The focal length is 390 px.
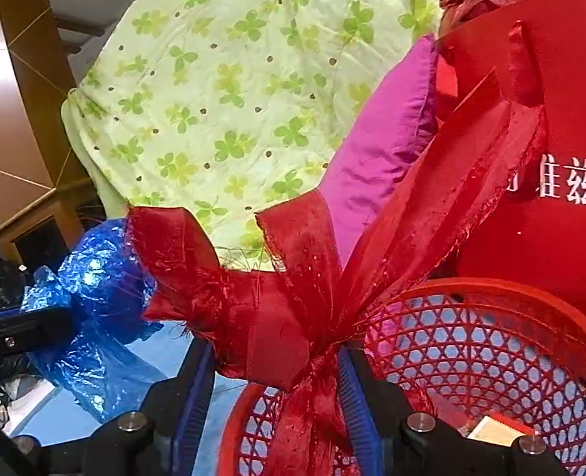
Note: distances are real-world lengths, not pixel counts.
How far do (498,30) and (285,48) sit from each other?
90.7 centimetres

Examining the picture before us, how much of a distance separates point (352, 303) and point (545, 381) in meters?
0.209

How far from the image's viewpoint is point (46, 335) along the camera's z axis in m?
0.153

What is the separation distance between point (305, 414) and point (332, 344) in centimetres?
2.5

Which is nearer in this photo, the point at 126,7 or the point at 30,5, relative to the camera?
the point at 30,5

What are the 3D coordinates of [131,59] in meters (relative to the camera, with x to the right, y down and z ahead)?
(-0.554, -0.629, 1.159)

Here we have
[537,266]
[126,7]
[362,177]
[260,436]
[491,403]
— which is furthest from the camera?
[126,7]

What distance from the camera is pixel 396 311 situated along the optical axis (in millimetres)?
295

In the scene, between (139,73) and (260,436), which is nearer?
(260,436)

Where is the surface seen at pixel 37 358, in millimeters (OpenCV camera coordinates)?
(-128, 61, 156)

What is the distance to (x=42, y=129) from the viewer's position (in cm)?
110.2

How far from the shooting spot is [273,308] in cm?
11.5

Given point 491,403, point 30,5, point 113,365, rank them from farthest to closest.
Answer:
point 30,5, point 491,403, point 113,365

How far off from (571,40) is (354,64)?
2.079 feet

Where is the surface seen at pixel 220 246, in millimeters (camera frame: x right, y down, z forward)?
(-203, 24, 1061)

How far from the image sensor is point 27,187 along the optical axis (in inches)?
43.53

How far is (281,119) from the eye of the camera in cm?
111.9

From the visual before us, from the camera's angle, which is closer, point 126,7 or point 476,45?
point 476,45

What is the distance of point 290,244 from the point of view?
0.115 meters

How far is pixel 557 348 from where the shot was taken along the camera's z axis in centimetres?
20.6

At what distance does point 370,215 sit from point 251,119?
805mm

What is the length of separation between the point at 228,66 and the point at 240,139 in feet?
0.786

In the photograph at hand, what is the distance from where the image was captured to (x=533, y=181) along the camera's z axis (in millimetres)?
289
